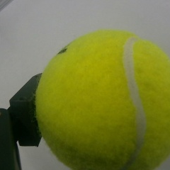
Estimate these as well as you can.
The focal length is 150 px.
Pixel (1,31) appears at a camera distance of 24 centimeters.
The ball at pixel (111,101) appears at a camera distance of 5 centimeters.
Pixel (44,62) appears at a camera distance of 20 centimeters.
